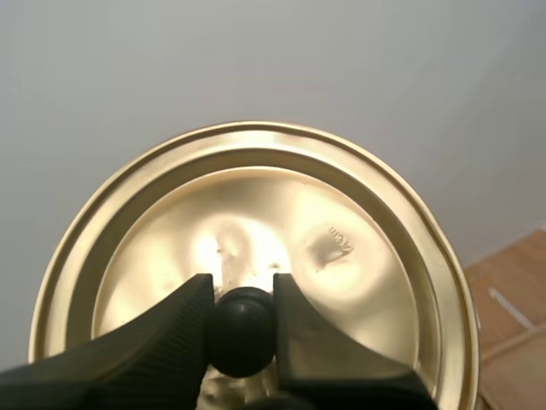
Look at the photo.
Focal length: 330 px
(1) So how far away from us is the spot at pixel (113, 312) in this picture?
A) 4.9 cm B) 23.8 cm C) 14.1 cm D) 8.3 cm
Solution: C
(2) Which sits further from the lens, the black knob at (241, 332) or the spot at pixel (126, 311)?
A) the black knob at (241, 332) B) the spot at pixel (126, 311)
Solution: B
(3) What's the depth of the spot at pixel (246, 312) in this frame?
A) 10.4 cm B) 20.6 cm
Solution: A
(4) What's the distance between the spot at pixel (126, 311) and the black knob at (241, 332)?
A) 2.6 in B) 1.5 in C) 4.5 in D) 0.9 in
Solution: A
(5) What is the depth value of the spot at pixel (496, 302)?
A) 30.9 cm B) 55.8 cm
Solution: B
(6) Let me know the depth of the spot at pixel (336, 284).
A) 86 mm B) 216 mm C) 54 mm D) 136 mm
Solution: D
